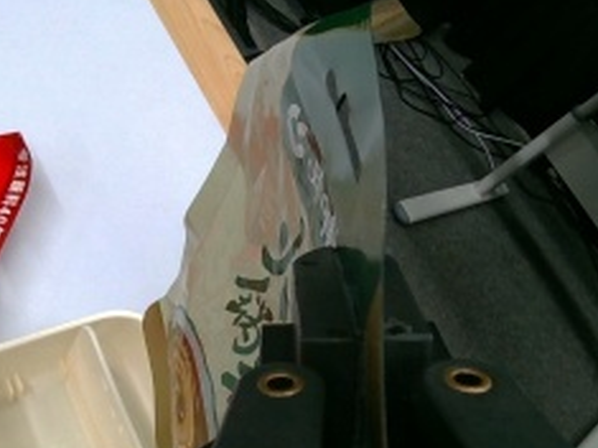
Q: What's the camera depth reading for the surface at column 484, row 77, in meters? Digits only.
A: 2.04
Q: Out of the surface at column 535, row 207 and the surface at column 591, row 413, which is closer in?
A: surface at column 591, row 413
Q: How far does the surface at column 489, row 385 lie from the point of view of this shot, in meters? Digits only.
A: 0.07
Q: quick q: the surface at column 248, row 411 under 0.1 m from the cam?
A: yes
